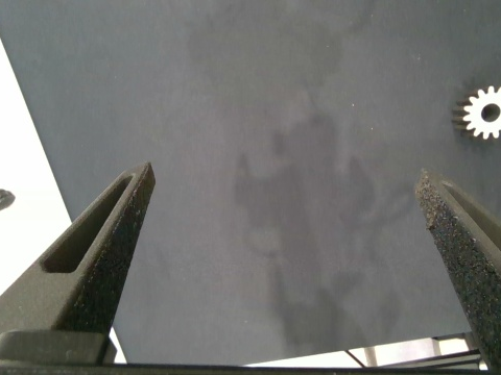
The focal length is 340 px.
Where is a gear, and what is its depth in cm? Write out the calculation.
Location: (487, 109)
Edges: (474, 92), (500, 131)
Size in pixels = √((500 − 474)² + (131 − 92)²) = 47 px
Physical size ≈ 4.0 cm
Depth = focal length × physical size ÷ size in pixels = 340 × 4.0 ÷ 47 = 28.9 cm
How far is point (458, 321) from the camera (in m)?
0.35
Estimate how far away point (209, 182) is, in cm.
35.1
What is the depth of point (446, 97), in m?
0.31
